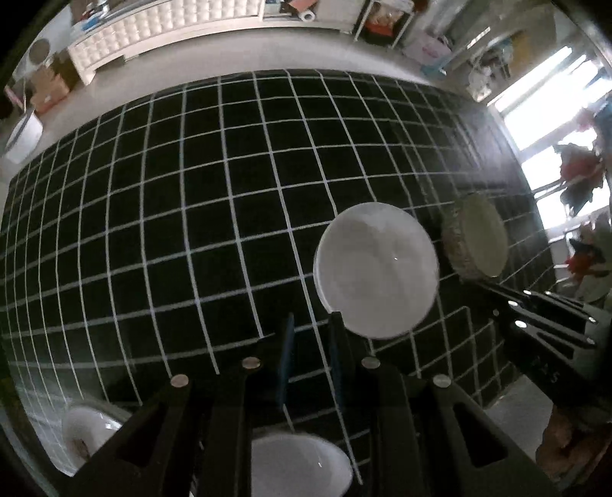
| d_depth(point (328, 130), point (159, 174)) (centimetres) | 5.0 |
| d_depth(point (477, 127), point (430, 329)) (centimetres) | 10.7 |
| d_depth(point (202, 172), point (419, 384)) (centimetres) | 14.9 |
